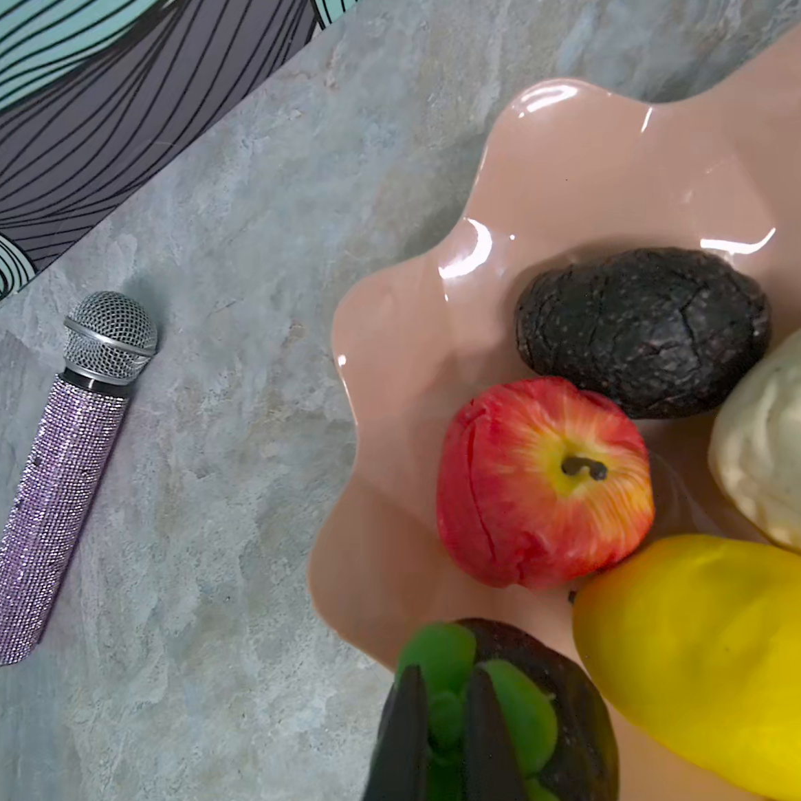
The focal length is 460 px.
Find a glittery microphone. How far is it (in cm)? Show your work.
Position in the image: (111, 328)
Endpoints: (10, 664), (122, 295)
Span in the image = sqrt((122 - 10)**2 + (664 - 295)**2) = 386 px
True span ~ 24.1 cm
Depth = focal length * true span / span in the image = 460 * 24.1 / 386 = 28.7 cm
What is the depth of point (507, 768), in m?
0.07
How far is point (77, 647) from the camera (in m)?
0.31
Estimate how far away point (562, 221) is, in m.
0.18
